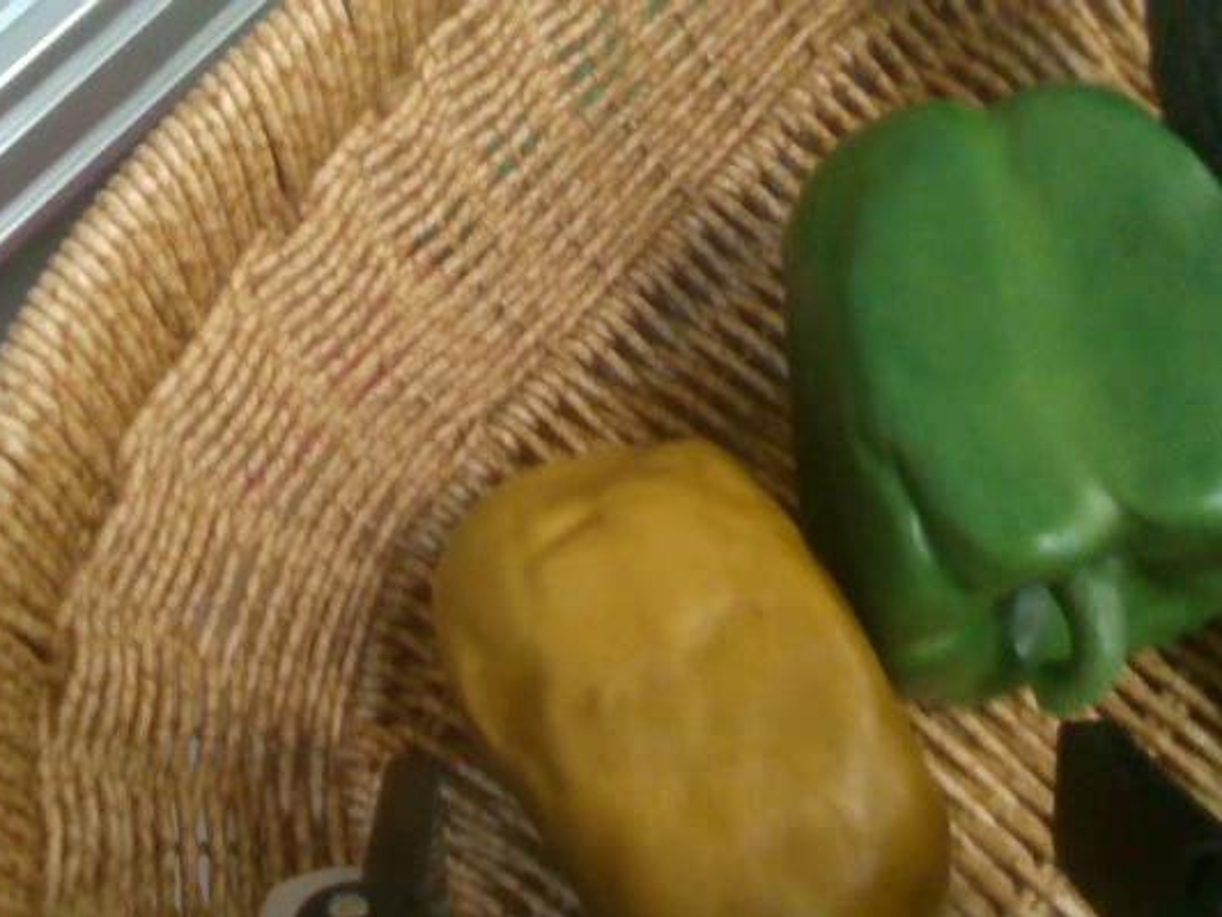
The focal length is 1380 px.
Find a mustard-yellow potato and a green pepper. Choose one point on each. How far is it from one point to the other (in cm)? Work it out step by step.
Mustard-yellow potato: at (694, 715), depth ≈ 18.2 cm
Green pepper: at (1004, 368), depth ≈ 18.4 cm
Gap across the image ≈ 6.1 cm
Depth gap = 18.4 - 18.2 = 0.2 cm
Total distance = √(gap across the image² + depth gap²) = √(6.1² + 0.2²) = 6.1 cm
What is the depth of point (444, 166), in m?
0.232
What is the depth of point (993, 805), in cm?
22.7
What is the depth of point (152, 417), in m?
0.200
